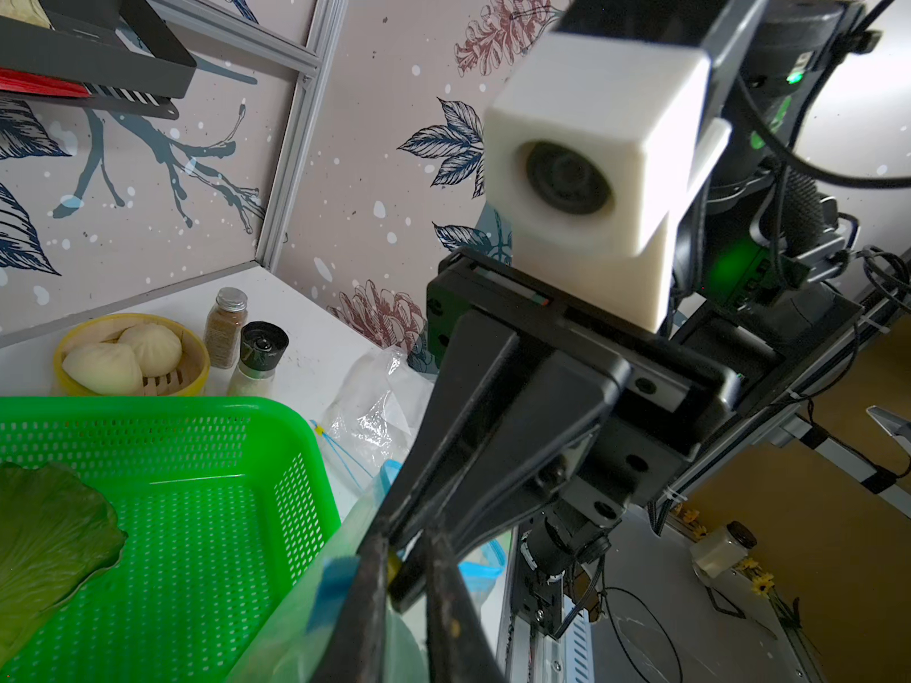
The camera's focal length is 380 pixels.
Prompt: how far forward along the approach axis is the green basket at (208,470) relative to the finger tips
I need it in centimeters. Return JSON.
Response: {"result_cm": 28.2}

Prompt: how far is the green basket at (208,470) off the gripper centerline, left or right in centimeters? Return JSON. Positive means right.
Response: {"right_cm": -23.4}

